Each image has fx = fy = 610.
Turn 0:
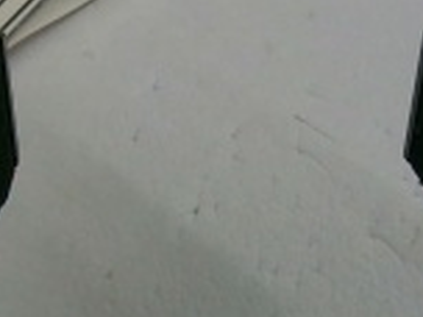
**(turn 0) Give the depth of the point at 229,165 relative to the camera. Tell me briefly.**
17.0 cm, roughly.

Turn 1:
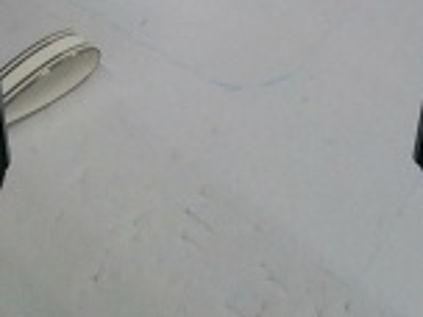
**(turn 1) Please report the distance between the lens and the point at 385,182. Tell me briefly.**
25.5 cm from the camera.

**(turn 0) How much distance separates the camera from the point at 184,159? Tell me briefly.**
I'd say 16.9 cm.

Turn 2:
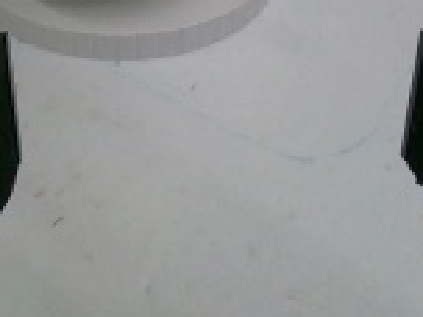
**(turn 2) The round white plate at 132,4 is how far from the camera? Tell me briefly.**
That's 28.4 cm.

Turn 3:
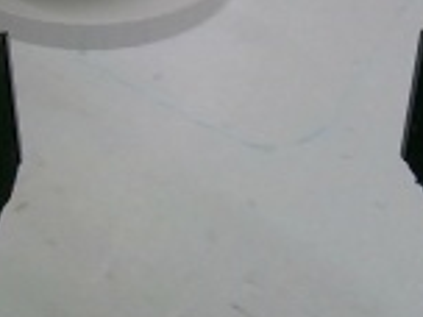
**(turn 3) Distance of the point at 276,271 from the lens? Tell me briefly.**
The depth is 21.6 cm.

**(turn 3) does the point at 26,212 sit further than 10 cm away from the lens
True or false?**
true

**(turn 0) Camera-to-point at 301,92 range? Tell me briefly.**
That's 18.5 cm.

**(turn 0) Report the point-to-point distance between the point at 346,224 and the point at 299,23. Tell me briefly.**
Roughly 7.2 cm.

